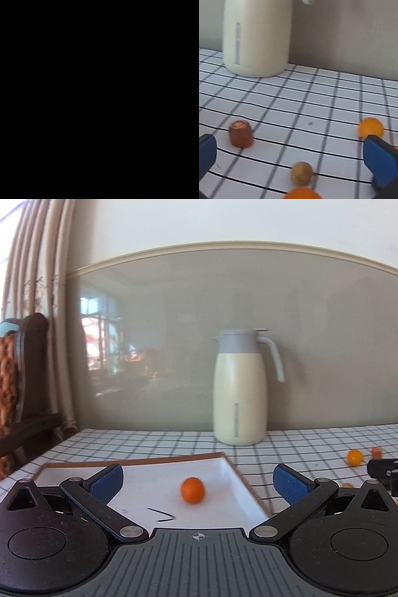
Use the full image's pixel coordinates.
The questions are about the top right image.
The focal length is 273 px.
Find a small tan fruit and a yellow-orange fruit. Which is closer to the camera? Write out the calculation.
Small tan fruit: pixel (302, 174), depth: about 26.2 cm
Yellow-orange fruit: pixel (371, 128), depth: about 34.2 cm
Compare the depths: 26.2 < 34.2
Closer to the camera: small tan fruit
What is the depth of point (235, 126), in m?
0.319
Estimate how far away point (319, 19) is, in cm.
58.4
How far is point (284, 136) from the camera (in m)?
0.353
